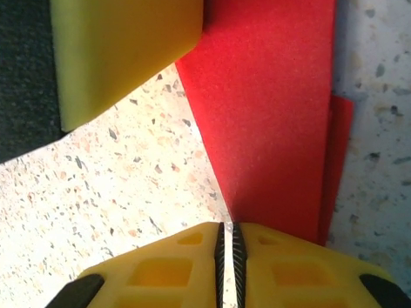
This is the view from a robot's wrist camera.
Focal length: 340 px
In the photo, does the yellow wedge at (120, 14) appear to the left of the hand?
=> yes
